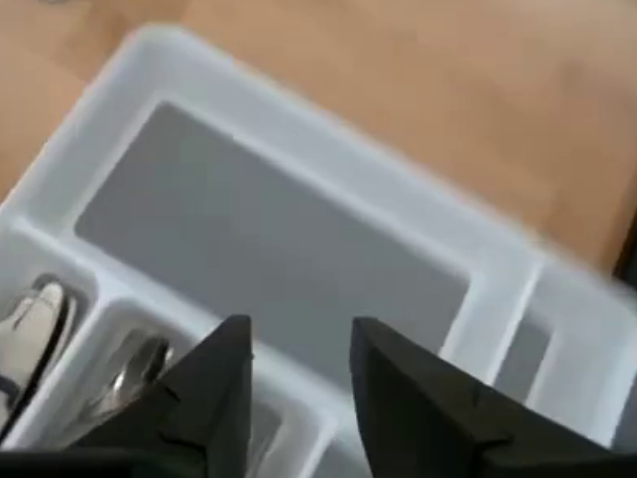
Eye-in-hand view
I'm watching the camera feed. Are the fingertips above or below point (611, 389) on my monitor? Above.
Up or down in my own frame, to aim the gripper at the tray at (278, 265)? down
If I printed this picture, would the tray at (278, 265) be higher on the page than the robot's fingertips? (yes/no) Yes.
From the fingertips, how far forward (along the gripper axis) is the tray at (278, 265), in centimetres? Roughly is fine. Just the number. 18
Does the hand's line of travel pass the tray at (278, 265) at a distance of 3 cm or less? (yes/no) No.
